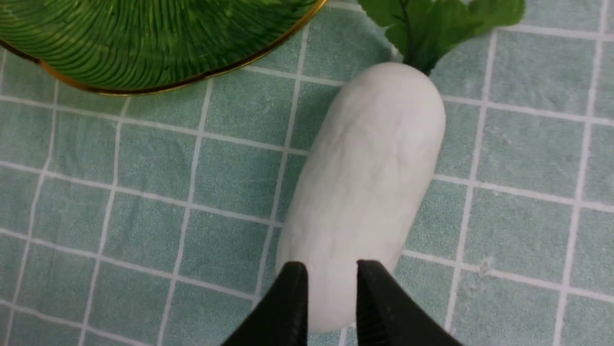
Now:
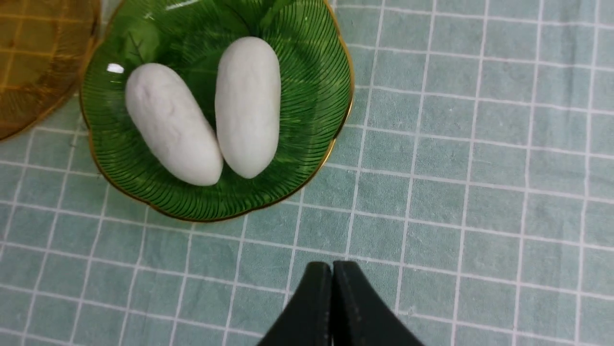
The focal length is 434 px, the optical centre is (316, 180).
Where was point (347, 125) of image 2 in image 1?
out of view
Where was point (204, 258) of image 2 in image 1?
[142, 162]
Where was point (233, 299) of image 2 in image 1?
[185, 230]
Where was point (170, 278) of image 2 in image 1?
[91, 191]
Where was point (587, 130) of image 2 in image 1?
out of view
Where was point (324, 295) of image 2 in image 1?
on the gripper
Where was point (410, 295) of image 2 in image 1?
[485, 238]
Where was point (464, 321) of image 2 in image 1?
[584, 287]
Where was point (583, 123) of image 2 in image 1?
out of view
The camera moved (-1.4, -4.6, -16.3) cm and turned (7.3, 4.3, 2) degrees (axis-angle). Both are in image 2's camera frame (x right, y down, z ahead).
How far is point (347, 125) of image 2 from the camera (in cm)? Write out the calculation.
Match in image 1: out of view, so can't triangulate
Estimated depth ≈ 40.7 cm
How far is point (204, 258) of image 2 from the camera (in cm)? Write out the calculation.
Match in image 1: (142, 162)
Lens distortion: small
Corrected for the turn = (142, 162) rotated by (-7.3, -4.3, -2) degrees = (103, 225)
Disparity in x = 103 − 204 = -101 px
Pixels from centre = 103 − 316 = -213 px
Depth = (focal length × move right − pixels from centre × move ahead) / disparity = (434 × (-1.4) − (-213) × (-16.3)) / (-101) = (-607.6 − 3471.9) / (-101) = -4079.5 / (-101) = 40.4 cm
